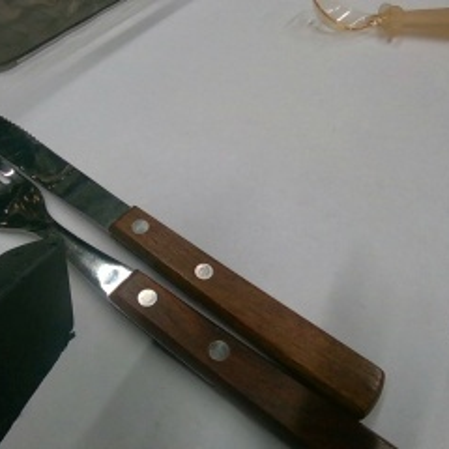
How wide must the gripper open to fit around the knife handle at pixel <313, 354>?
About 1.4 cm across.

